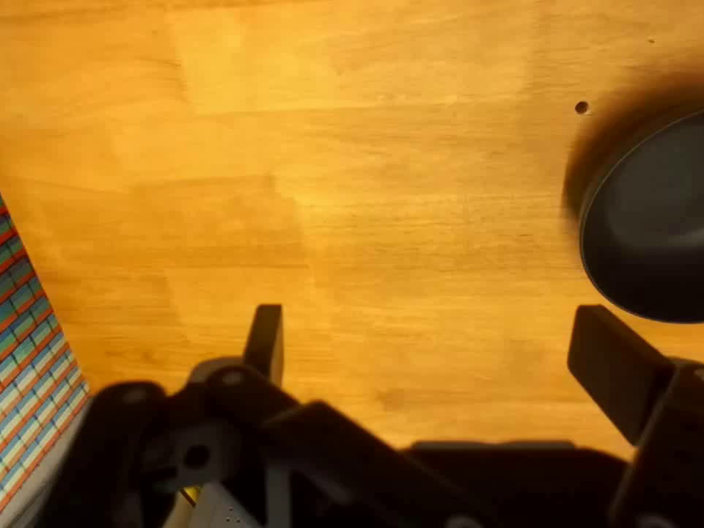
[request] The point at column 269, row 147 is how far from the camera? I need it in millimetres. Number only.
[reply] 455
[request] Compare the point at column 633, row 52 with the point at column 457, row 235: which one is closer to the camera?
[reply] point at column 633, row 52
[request] How much distance separates the camera from the point at column 96, row 380? I need it in millimetres. Number only.
[reply] 648
[request] Distance between the point at column 457, row 235 and the point at column 594, row 120 please
I need it in millimetres. Number only.
[reply] 139
[request] i need the depth for the point at column 499, row 461
I need it in millimetres. Number only.
[reply] 93
[request] Depth reading at the point at column 594, row 120? I need it in millimetres. Number only.
[reply] 414
